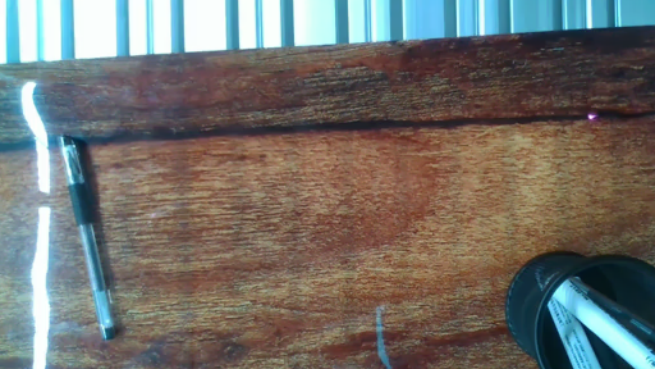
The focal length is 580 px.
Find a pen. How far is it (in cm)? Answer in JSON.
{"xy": [78, 187], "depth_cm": 41.5}
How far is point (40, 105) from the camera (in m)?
0.420
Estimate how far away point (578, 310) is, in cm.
35.9
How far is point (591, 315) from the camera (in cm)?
35.3
